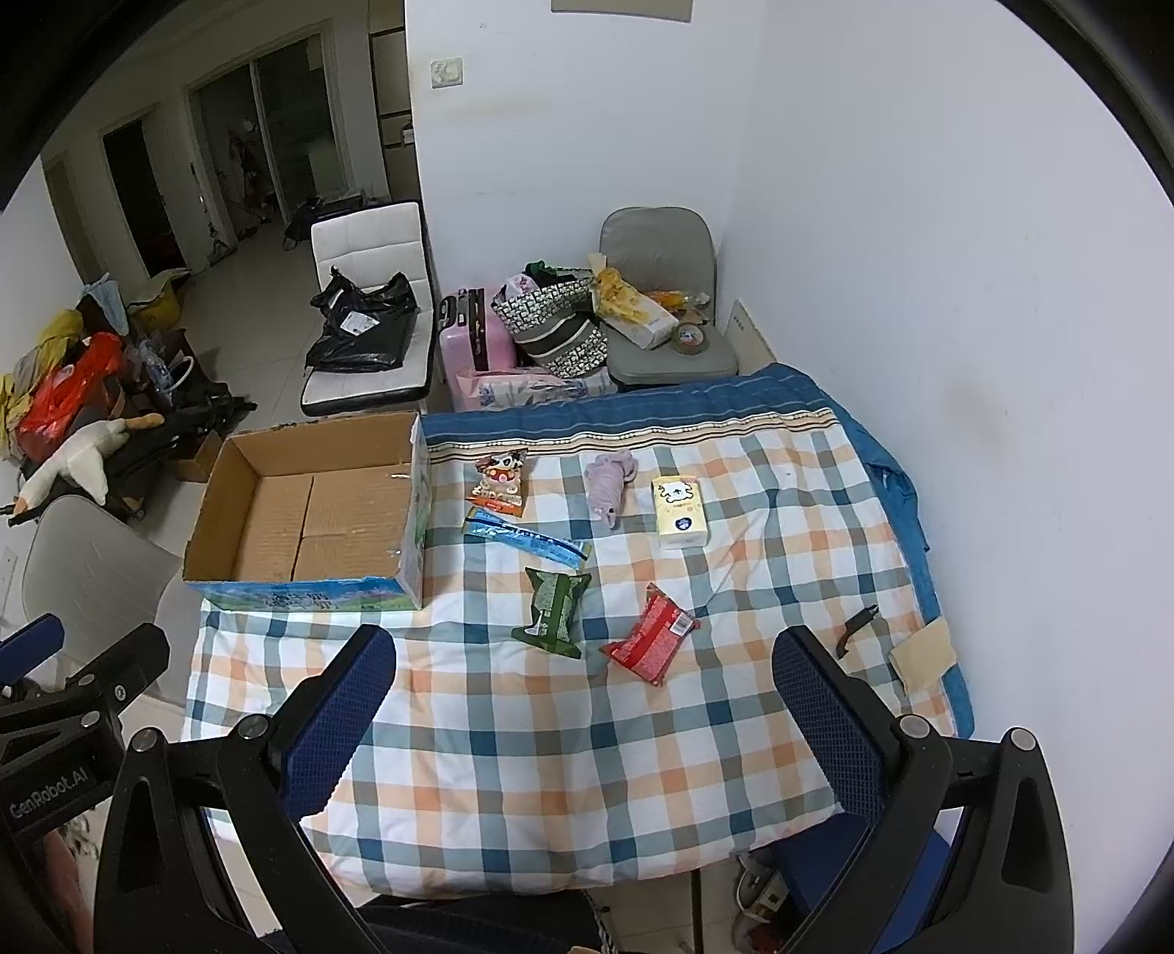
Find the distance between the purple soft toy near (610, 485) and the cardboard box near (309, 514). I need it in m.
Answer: 0.465 metres.
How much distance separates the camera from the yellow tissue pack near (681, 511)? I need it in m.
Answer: 0.594 metres.
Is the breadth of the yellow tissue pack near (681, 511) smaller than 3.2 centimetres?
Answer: Nope.
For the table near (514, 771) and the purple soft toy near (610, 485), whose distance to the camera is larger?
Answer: The purple soft toy.
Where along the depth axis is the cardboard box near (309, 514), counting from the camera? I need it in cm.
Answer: 61.0 centimetres.
